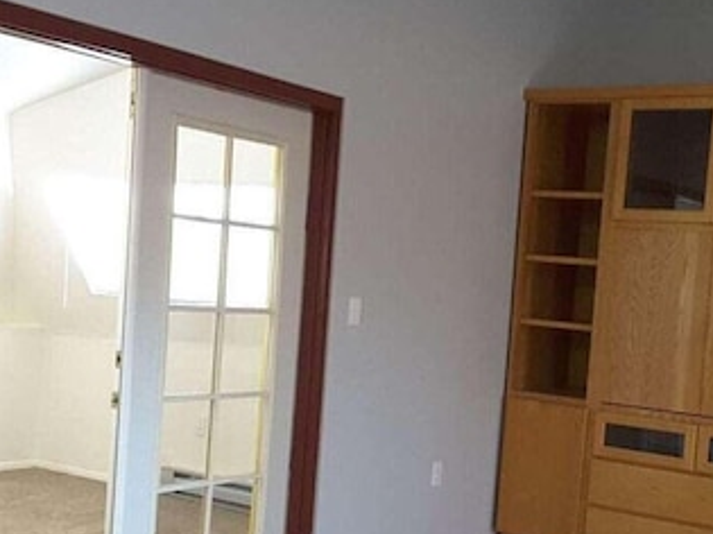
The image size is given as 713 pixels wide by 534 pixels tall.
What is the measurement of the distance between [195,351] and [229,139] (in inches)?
28.4

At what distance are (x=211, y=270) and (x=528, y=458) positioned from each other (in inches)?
77.9

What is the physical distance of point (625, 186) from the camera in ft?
16.1

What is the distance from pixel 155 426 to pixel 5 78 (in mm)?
3289

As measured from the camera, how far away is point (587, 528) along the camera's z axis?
4.94m

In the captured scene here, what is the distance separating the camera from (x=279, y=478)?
4.19 meters

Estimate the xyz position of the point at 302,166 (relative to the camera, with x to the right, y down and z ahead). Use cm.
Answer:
(-19, -36, 418)

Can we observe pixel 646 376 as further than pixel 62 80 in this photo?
No

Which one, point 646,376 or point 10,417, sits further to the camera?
point 10,417

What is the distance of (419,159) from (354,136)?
17.3 inches

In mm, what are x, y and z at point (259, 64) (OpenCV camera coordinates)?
(-317, -665, 3900)

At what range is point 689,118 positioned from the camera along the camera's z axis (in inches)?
187

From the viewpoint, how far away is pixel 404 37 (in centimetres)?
449

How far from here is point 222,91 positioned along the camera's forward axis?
385cm

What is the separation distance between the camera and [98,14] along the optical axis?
338 cm

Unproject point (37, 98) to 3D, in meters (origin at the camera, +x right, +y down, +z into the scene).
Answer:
(-1.79, -0.94, 6.76)

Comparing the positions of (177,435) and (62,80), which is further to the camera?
(62,80)

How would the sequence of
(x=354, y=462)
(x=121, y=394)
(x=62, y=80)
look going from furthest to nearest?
(x=62, y=80)
(x=354, y=462)
(x=121, y=394)

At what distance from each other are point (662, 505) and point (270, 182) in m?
2.16

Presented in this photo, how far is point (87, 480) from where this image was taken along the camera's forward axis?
21.4 feet

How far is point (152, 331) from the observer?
12.2ft

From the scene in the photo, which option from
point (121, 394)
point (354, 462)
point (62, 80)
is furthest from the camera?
point (62, 80)

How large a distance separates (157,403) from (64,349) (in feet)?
10.6
